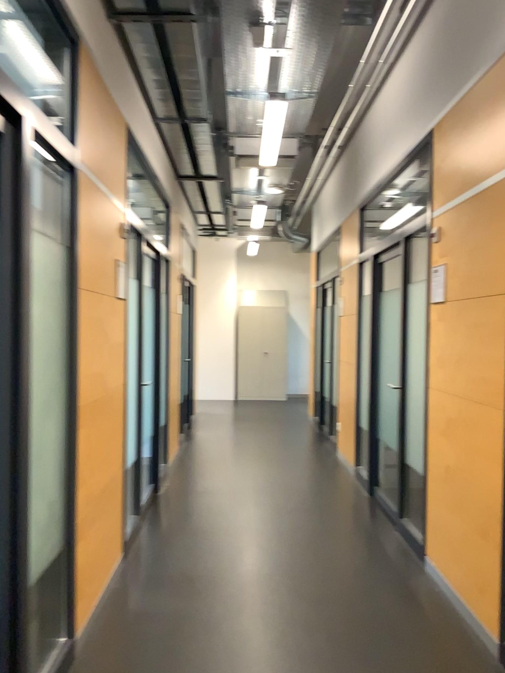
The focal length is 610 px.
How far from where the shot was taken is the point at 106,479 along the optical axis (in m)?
3.16

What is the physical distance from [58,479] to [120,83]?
2076 mm

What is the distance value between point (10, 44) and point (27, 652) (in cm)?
270

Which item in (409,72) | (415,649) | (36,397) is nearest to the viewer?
(36,397)

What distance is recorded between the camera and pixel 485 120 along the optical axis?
281 cm

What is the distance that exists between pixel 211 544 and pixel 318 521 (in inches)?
35.8

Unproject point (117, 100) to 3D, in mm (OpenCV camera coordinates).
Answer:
(-711, -1245, 3207)

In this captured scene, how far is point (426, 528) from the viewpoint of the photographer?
10.8 feet

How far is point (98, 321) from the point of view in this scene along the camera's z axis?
306 centimetres

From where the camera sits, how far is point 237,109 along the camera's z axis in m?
4.97

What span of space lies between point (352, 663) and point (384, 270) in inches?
116

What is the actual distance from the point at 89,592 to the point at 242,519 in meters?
1.69

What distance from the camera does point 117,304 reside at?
3.38 meters

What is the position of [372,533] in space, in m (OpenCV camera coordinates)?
(0.83, 1.37, 4.20)

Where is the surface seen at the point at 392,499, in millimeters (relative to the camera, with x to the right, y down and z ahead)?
(1041, 1215, 4512)

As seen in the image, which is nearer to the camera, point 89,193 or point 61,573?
point 61,573

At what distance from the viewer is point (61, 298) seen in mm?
2494

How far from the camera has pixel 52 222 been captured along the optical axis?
2387 mm

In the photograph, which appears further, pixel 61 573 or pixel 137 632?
pixel 137 632

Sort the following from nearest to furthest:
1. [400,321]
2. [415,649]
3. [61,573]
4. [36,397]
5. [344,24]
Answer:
[36,397], [61,573], [415,649], [344,24], [400,321]

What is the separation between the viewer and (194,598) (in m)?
3.14

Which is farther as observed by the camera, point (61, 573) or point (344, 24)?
point (344, 24)

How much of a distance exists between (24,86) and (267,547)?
2.98 m
